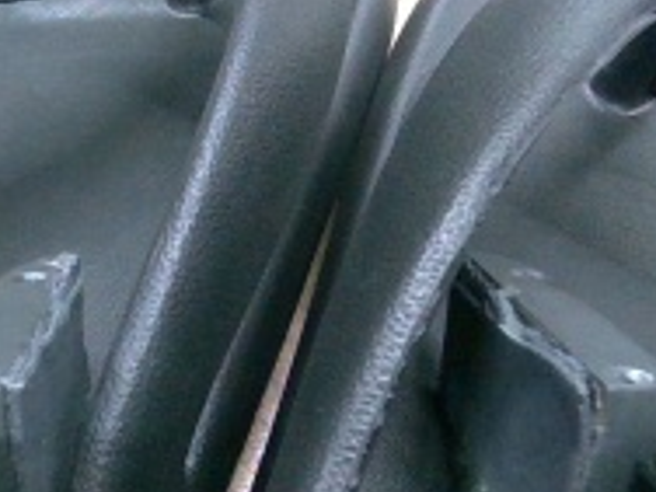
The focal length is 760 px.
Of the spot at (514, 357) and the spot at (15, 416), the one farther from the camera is the spot at (514, 357).
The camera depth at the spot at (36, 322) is 8 cm.
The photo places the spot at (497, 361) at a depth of 9 cm.
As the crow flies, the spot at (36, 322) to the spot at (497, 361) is 5 cm.
